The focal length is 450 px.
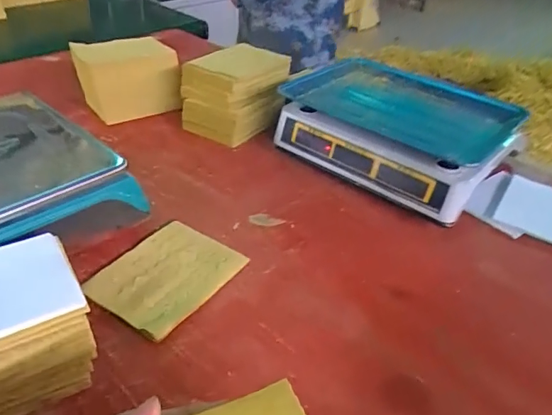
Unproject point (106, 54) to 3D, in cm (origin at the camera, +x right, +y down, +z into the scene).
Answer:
(-31.9, -28.7, 83.9)

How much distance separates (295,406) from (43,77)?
92.1cm

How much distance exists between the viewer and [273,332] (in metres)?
0.471

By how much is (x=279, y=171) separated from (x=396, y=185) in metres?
0.189

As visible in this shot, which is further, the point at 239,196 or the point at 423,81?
the point at 423,81

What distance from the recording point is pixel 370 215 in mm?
636

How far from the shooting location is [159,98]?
829mm

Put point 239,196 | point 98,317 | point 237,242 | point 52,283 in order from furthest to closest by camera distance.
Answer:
1. point 239,196
2. point 237,242
3. point 98,317
4. point 52,283

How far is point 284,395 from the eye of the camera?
0.938 ft

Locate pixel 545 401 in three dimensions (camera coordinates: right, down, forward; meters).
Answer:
(0.258, 0.185, 0.429)

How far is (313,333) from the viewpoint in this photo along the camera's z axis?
475 millimetres

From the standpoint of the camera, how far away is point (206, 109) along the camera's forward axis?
2.519 feet

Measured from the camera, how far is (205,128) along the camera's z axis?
2.596ft

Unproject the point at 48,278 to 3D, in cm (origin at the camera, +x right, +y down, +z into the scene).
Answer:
(-21.3, 6.6, 42.0)

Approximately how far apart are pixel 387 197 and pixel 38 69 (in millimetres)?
801

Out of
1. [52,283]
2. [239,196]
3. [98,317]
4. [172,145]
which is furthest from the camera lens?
[172,145]

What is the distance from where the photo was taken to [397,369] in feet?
1.444

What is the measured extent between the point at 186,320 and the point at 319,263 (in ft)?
0.583

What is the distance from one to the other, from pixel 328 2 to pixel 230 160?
3.028 ft

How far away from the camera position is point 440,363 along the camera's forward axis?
451mm

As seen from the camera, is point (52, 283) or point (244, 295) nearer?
point (52, 283)

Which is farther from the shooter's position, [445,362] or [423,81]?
[423,81]

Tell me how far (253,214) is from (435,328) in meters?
0.281
